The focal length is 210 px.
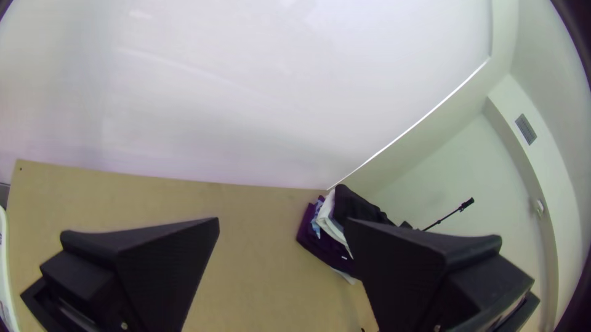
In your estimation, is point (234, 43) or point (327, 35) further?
point (327, 35)

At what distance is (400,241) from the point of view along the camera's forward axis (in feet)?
0.201

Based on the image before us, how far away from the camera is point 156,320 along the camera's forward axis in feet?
0.160

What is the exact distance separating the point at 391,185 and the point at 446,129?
85.6 centimetres

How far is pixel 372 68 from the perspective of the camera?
22.86 inches

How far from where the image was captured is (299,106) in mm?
634

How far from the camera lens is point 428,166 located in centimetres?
169.5

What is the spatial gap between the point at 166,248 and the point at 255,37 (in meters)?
0.462

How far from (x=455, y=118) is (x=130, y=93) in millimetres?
1839

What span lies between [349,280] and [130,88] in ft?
3.015

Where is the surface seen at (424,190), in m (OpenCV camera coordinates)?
(1.379, 0.202, 1.694)

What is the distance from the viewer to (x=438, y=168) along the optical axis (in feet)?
5.325

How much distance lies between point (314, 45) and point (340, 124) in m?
0.388

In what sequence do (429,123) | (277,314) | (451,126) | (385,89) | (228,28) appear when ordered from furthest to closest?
(451,126)
(429,123)
(385,89)
(277,314)
(228,28)

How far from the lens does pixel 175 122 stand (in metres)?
0.512

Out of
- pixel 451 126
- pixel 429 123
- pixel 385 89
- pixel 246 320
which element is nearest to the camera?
pixel 246 320

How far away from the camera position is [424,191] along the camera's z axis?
5.557ft

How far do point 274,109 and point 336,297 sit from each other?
2.155 feet

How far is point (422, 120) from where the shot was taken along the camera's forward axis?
3.254 feet

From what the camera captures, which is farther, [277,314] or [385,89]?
[385,89]

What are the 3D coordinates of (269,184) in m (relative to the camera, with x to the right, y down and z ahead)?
(-0.053, 0.067, 0.994)

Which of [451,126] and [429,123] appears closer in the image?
[429,123]

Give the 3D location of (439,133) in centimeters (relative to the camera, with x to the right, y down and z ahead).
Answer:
(120.1, -27.9, 126.3)
